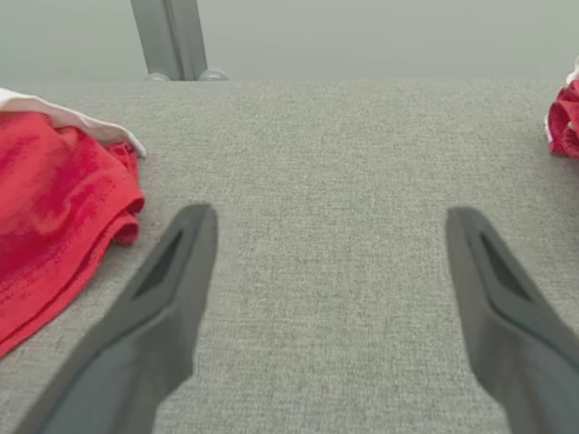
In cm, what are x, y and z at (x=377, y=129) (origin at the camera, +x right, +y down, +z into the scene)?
(5.1, -5.0, 33.3)

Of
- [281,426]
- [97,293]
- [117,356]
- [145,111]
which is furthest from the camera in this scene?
[145,111]

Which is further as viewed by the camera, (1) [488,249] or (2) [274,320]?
(2) [274,320]

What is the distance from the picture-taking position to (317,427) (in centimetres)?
19.1

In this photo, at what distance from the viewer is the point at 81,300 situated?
0.236m

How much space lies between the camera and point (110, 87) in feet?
1.343

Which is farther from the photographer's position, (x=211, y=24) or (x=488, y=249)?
(x=211, y=24)

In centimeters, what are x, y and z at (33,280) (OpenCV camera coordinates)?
(-10.1, 2.5, 23.4)

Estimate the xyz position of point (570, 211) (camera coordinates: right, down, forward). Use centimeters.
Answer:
(13.0, -0.3, 26.4)

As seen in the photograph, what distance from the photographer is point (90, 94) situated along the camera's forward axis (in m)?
0.395

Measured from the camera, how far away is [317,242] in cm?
25.6

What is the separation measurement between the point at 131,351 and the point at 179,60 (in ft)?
2.268

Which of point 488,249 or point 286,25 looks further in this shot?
point 286,25

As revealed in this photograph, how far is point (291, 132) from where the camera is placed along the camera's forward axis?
334 mm

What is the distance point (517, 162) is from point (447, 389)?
0.483 feet

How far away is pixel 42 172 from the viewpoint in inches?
9.45

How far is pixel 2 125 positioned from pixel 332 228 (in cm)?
14.7

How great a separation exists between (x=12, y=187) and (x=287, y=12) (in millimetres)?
504

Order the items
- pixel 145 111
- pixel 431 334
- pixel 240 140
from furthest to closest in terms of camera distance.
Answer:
1. pixel 145 111
2. pixel 240 140
3. pixel 431 334

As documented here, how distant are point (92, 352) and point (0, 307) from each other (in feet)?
0.552

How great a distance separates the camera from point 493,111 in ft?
1.135

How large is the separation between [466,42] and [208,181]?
495mm

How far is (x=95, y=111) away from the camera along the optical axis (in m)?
0.375
